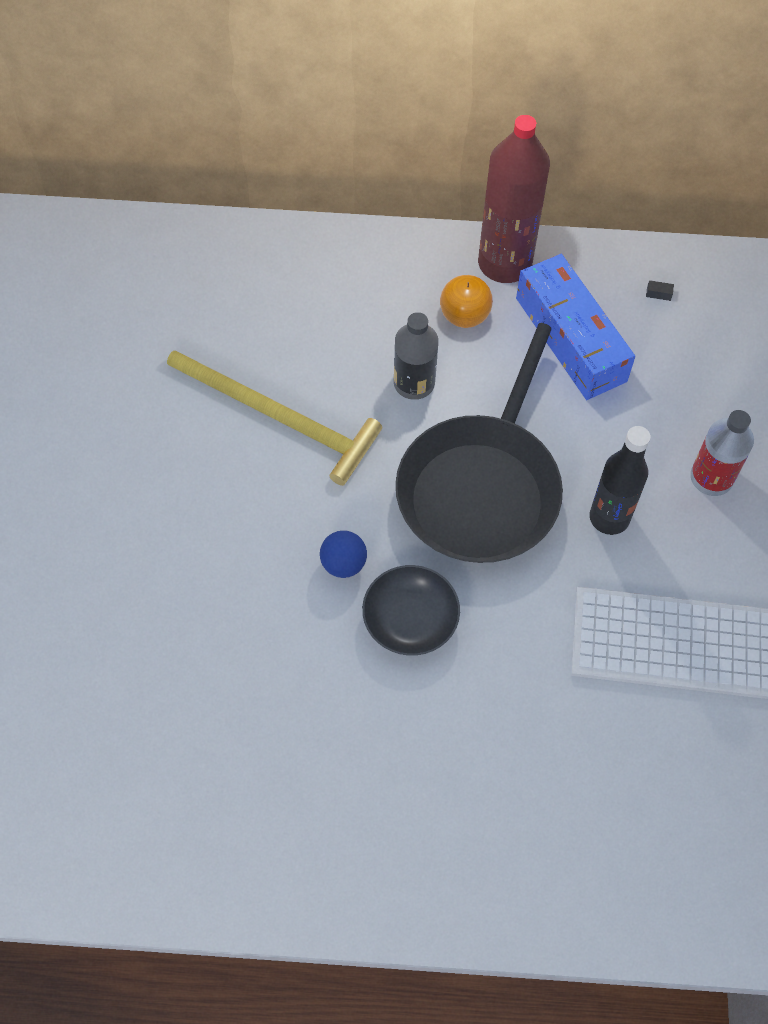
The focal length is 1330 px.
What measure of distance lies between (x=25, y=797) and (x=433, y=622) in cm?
59.1

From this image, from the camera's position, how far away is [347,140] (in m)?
2.224

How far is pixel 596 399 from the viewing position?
202.2 centimetres

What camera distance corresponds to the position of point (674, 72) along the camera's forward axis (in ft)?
6.707

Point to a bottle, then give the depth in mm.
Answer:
(415, 358), 1919 mm

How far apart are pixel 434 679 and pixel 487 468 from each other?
338mm

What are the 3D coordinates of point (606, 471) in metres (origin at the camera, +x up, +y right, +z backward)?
(0.055, 0.302, -1.802)

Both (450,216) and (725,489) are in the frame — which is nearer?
(725,489)

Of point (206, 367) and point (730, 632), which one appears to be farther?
point (206, 367)

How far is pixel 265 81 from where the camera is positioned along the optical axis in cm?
211.7

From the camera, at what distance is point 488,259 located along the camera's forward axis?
6.847ft

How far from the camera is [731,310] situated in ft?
6.889

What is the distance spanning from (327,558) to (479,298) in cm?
48.6

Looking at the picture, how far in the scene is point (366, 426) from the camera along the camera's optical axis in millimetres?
1966

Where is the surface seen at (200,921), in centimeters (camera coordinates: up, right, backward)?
(-51.4, -23.0, -166.4)

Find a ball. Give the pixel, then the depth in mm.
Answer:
(343, 554), 1828 mm

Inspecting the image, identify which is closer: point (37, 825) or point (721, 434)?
point (37, 825)

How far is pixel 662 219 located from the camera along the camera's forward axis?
2.348m

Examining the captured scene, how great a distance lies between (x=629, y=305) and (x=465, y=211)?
0.414 m
